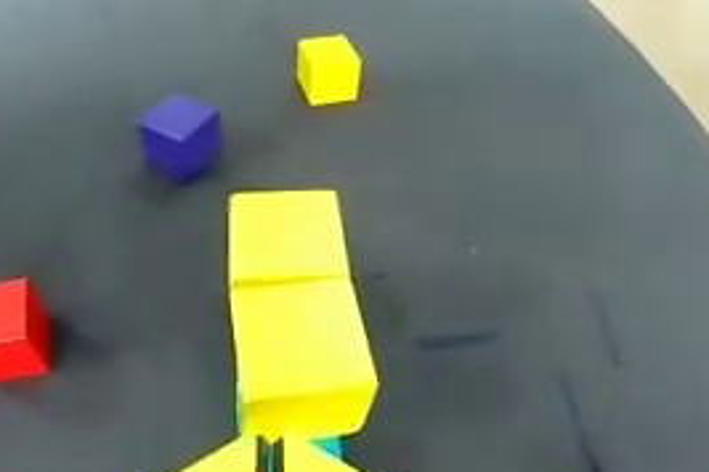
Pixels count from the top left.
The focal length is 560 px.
1. Tell me the width of the small purple cube at (181, 128) in the real world. A rough figure will do.
Around 4 centimeters across.
2. Tell me which of the small red cube at (3, 322) and the small yellow cube at (282, 234) sits nearer to the lens.
The small yellow cube.
3. Quick check: width of the small yellow cube at (282, 234)? A rough figure will do.
It measures about 3 centimeters.
4. distance the small red cube at (3, 322) and the small purple cube at (181, 128)
A rough figure will do.
~13 centimeters
